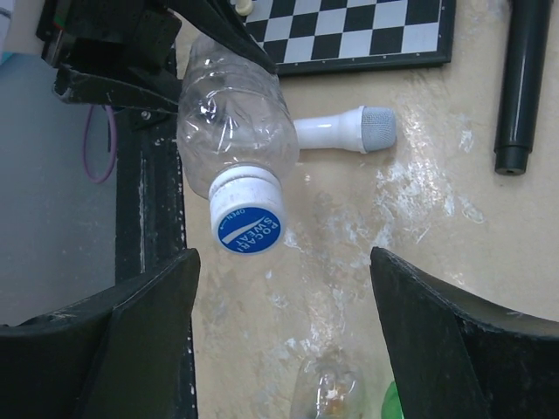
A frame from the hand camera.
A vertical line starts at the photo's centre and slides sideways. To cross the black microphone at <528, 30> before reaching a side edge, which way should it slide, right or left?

right

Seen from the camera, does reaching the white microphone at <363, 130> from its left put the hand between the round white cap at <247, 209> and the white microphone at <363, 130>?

yes

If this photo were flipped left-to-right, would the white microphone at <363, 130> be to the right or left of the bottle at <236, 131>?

left

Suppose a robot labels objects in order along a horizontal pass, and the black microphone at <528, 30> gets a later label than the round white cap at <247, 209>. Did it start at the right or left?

left

